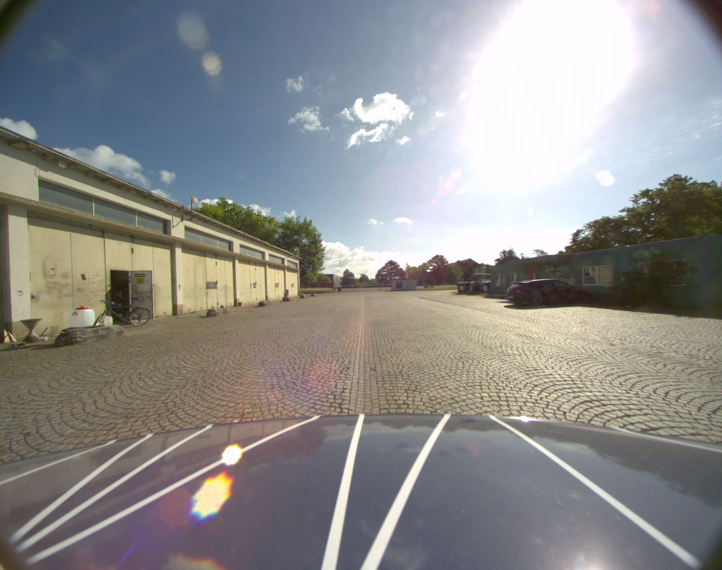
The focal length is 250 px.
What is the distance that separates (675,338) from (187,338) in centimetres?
1365

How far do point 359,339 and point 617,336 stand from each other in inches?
281

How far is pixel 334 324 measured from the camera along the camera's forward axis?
1047 centimetres

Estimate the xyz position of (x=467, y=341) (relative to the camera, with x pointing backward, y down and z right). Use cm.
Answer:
(-680, 145, 281)

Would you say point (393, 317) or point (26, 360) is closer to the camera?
point (26, 360)

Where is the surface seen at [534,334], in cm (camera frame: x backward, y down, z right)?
(-762, 141, 518)

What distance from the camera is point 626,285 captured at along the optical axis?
11.8m

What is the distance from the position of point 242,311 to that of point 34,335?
30.6ft

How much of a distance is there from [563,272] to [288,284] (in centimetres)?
2697

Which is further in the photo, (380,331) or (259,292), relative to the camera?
(259,292)

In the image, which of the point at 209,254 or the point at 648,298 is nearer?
the point at 648,298

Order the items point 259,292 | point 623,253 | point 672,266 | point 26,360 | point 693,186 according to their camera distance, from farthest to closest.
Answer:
point 693,186
point 259,292
point 623,253
point 672,266
point 26,360

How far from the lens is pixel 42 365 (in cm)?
539

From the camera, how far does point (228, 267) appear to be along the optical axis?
18.0m

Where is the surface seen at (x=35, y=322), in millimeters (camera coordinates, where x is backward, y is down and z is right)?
(-7470, 1033, -9620)

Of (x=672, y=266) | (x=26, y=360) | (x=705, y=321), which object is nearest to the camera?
(x=26, y=360)

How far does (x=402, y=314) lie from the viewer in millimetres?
13158

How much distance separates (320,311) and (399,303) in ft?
23.7

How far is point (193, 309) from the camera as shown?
563 inches

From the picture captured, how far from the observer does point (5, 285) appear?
6.82m

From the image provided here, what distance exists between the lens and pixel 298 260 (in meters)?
36.3

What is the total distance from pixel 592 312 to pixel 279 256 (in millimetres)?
26400

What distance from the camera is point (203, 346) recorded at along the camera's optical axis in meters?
6.93
